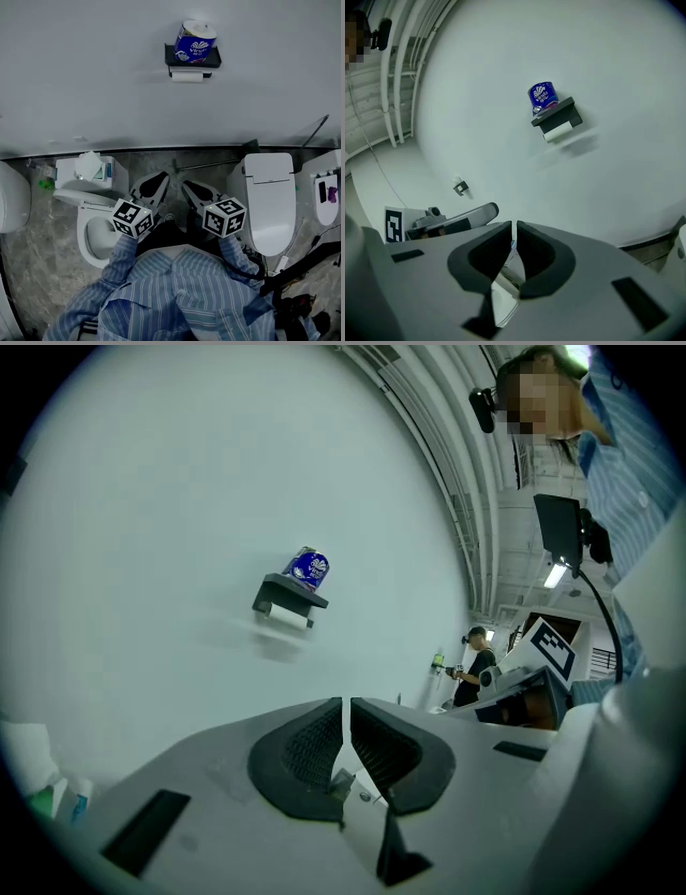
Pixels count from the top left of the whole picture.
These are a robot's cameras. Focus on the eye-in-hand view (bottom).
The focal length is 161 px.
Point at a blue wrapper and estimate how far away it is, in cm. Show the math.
Location: (309, 569)
Endpoints: (293, 558), (325, 576)
Span in the image = √((325 − 293)² + (576 − 558)²) = 37 px
Real span ≈ 9.0 cm
Depth = focal length × real span / span in the image = 161 × 9.0 / 37 = 39.2 cm
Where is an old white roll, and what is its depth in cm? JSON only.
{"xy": [287, 619], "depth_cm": 37.2}
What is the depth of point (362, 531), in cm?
61.3
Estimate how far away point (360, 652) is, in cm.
72.0
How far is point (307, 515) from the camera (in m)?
0.448
